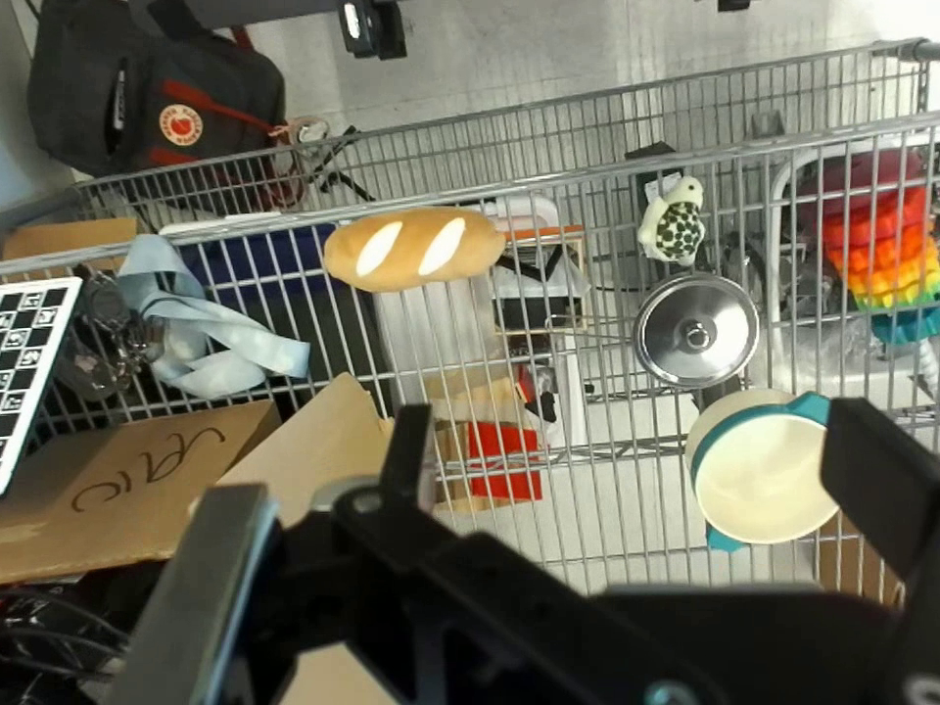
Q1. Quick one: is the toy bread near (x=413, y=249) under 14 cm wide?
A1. Yep.

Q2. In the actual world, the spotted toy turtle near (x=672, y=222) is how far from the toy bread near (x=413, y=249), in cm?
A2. Approximately 19.9 cm.

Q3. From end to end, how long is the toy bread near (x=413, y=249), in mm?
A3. Approximately 142 mm.

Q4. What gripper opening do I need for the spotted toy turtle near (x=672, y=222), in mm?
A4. Approximately 52 mm.

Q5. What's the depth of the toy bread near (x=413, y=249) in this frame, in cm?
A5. Approximately 54.3 cm.

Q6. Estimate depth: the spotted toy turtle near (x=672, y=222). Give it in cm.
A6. Approximately 55.3 cm.

